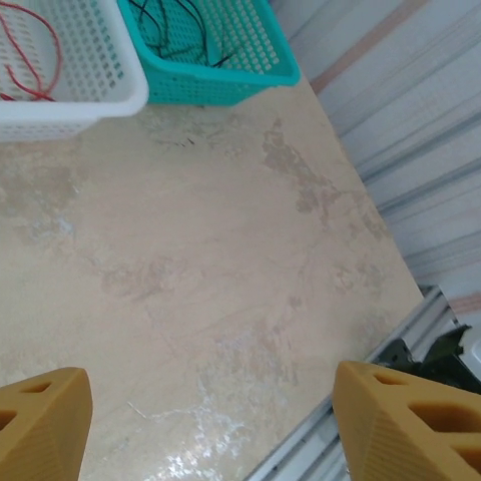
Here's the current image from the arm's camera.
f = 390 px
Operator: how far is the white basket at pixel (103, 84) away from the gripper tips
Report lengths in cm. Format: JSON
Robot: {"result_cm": 36.1}
